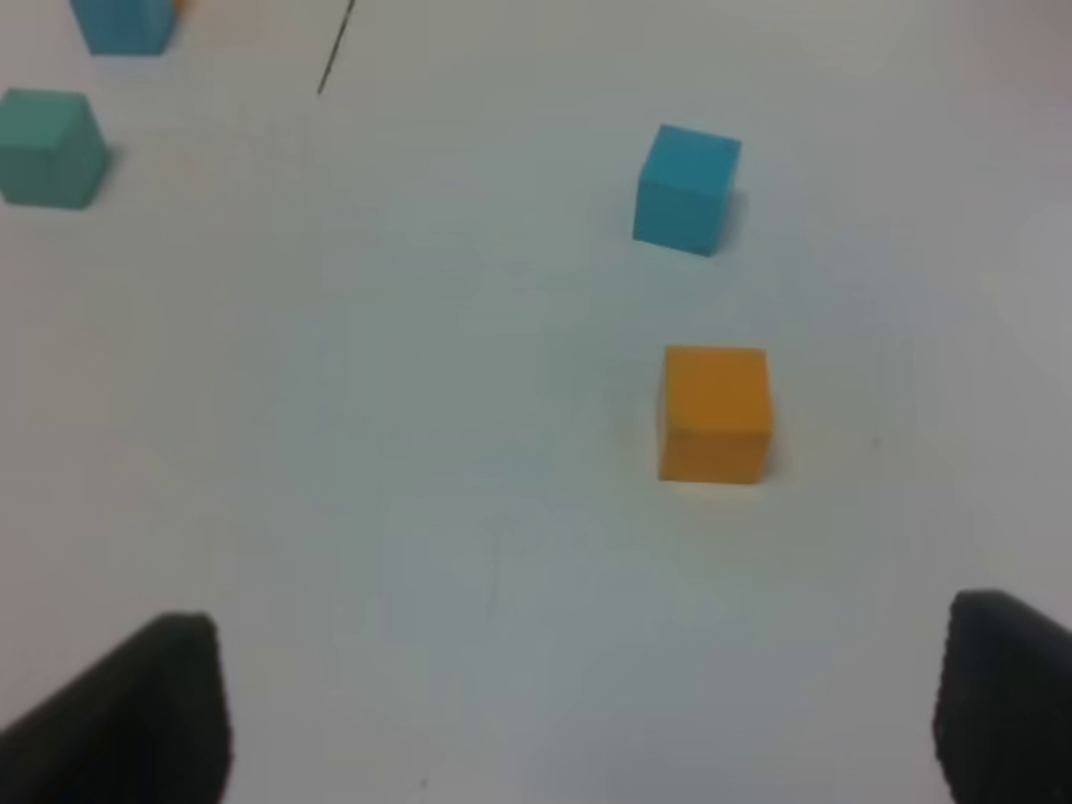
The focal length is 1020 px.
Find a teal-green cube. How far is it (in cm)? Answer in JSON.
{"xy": [54, 151], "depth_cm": 48.4}
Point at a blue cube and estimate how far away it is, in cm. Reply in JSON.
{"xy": [687, 176], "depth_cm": 47.1}
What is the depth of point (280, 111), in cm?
56.6
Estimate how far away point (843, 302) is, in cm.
48.1
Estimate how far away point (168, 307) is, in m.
0.48
